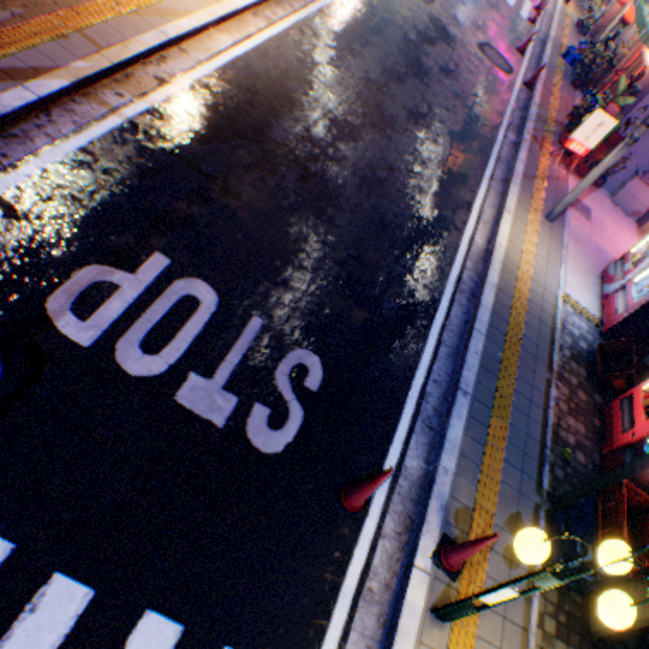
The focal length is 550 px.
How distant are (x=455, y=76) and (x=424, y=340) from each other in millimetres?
9929

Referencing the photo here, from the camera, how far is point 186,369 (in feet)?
20.0

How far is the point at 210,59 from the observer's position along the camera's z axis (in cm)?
974

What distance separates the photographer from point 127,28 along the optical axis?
8.77 m

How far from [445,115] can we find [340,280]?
721cm

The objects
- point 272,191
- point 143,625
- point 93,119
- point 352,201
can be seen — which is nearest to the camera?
point 143,625

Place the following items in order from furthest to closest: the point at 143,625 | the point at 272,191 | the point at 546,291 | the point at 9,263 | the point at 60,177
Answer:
the point at 546,291 > the point at 272,191 > the point at 60,177 > the point at 9,263 > the point at 143,625

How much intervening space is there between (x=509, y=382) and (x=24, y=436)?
6216 millimetres

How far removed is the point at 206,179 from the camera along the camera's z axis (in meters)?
8.00

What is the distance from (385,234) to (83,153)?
4.38 metres

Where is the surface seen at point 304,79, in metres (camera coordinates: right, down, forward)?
(-0.27, -4.53, 10.88)

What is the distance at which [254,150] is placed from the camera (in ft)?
29.2

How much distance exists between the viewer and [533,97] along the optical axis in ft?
55.2

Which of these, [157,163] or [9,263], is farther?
[157,163]

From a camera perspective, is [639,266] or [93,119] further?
[639,266]

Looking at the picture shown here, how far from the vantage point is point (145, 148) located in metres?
7.79

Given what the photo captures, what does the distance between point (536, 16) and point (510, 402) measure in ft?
68.8

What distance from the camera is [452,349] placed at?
27.2 ft

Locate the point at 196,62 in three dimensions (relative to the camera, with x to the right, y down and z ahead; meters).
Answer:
(-1.93, -4.09, 9.48)

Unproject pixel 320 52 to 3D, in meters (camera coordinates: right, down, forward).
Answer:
(0.02, -5.49, 11.84)

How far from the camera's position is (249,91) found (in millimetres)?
9747

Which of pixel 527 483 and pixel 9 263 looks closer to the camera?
pixel 9 263

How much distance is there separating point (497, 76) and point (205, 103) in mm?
11333
